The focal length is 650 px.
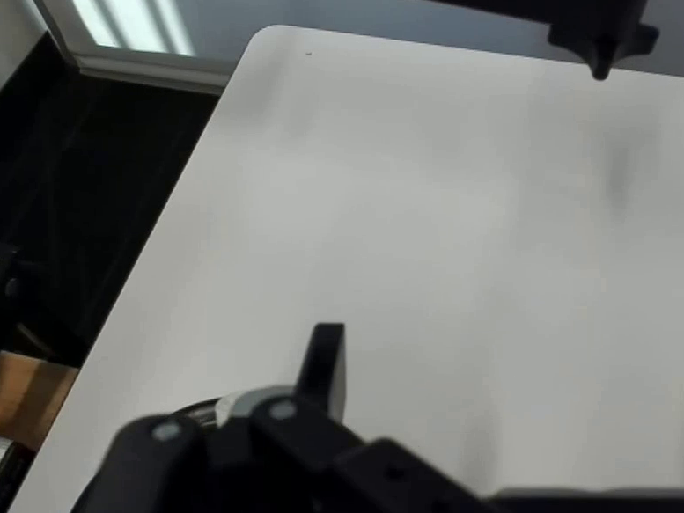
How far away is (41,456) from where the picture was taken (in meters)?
0.31

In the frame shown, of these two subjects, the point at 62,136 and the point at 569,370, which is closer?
the point at 569,370

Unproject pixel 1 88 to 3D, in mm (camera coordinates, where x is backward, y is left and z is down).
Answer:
(-1491, 741, -367)

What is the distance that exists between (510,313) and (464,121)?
0.14 meters

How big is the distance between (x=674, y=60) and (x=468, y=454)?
1.02 m

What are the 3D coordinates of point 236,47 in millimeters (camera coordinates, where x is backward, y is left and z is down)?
(-1469, 231, -462)

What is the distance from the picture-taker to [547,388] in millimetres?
301

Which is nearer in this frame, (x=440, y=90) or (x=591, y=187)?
(x=591, y=187)

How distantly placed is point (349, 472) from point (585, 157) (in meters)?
0.33

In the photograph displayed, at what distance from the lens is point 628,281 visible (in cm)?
32.9

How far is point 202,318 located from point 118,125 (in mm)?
1335

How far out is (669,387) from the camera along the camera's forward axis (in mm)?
295

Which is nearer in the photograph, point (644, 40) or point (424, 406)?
point (644, 40)

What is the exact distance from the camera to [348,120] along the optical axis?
0.41 m

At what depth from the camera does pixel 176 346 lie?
33.3 centimetres

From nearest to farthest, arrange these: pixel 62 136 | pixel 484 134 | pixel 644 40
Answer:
pixel 644 40
pixel 484 134
pixel 62 136

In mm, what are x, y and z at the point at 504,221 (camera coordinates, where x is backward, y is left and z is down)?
(-356, -91, -20)

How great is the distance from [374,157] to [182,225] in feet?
0.39

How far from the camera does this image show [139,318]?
344 mm

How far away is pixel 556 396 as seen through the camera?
11.73 inches

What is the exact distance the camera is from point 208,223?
0.37m

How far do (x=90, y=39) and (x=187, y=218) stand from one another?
1.40m

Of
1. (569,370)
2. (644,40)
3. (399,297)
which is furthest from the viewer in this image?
(399,297)
